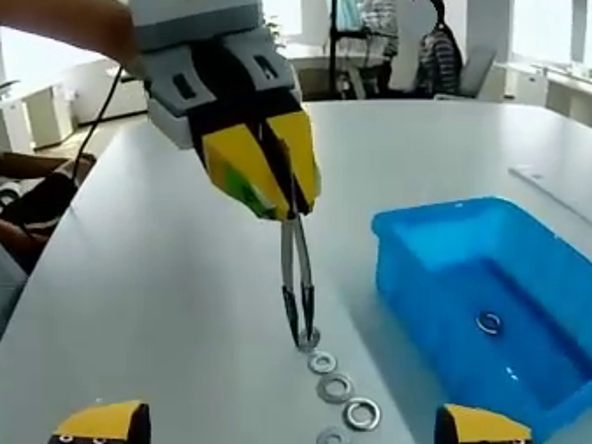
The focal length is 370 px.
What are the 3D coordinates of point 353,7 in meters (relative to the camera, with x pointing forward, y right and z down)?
(1.746, 0.309, -1.157)

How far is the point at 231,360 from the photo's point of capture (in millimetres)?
198

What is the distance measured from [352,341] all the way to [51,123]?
4.276 meters

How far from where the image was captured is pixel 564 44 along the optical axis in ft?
13.214

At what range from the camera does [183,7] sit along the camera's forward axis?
0.172 metres

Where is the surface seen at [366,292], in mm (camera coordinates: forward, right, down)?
(248, 48, 48)

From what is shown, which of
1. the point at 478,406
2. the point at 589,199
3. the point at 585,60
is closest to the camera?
the point at 478,406

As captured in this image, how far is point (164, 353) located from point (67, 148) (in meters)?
3.946

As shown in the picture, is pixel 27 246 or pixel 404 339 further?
pixel 27 246

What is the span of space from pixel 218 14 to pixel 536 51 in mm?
5620

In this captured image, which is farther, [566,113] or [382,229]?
[566,113]

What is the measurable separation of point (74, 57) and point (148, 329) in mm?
4649

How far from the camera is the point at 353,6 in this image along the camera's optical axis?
1.743 meters

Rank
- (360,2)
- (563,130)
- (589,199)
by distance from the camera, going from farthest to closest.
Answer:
(360,2) > (563,130) > (589,199)

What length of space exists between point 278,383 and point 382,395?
0.181 feet

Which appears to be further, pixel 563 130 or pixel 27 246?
pixel 563 130

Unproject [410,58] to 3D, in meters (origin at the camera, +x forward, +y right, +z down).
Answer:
(3.543, 1.201, -1.744)

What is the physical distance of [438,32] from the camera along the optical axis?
1901 millimetres

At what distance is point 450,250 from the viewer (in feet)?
0.847

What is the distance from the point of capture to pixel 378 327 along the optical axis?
0.218 m

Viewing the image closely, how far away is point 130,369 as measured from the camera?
0.189 meters

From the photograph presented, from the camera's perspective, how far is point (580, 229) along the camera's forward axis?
315 millimetres

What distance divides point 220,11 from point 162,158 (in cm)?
35.5
